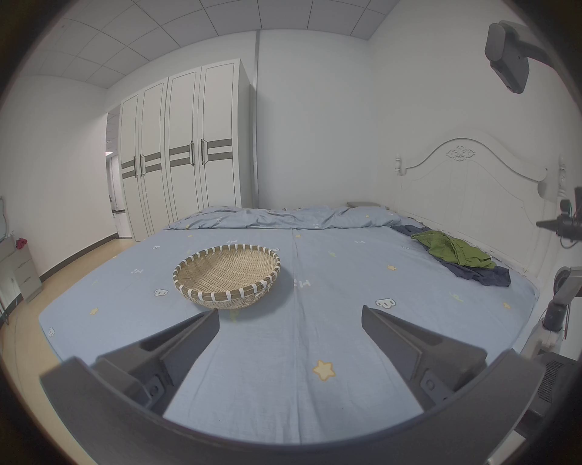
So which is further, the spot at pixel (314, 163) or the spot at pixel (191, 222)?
The spot at pixel (314, 163) is farther.
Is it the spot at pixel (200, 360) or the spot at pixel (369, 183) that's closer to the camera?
Going with the spot at pixel (200, 360).
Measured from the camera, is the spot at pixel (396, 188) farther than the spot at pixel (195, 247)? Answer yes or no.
Yes.
